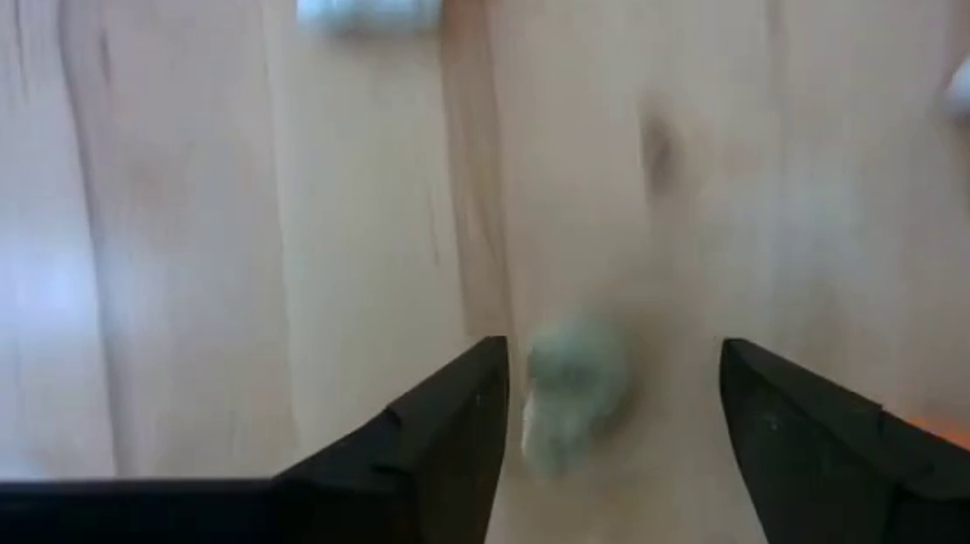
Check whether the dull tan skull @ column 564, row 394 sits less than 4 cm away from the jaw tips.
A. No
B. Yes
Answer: B
